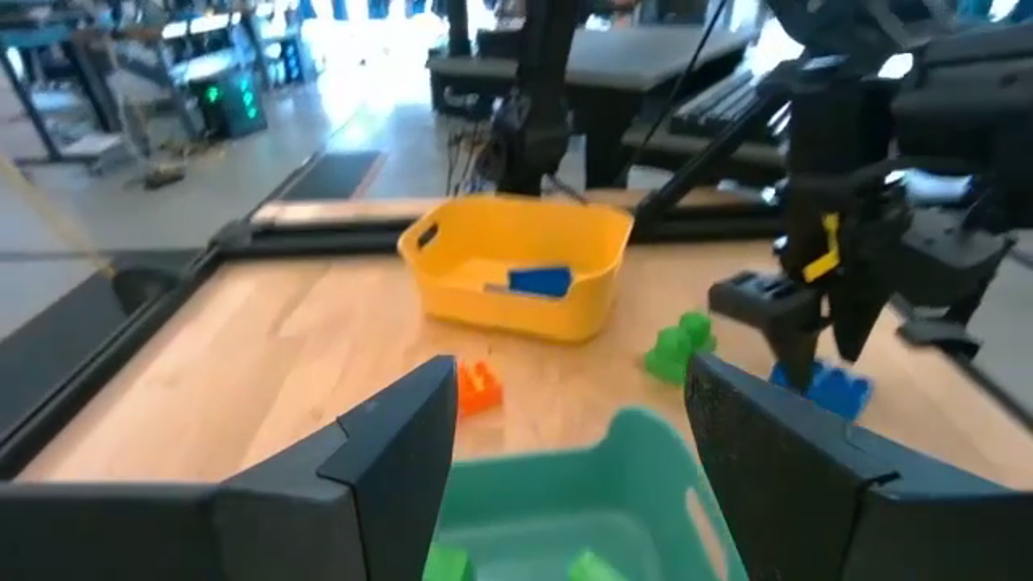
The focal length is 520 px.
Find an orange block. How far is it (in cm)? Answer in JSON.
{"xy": [478, 381], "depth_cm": 40.7}
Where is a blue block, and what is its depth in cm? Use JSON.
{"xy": [841, 389], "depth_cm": 38.3}
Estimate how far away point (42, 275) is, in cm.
238.6
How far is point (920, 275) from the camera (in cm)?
28.6
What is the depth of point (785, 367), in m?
0.361
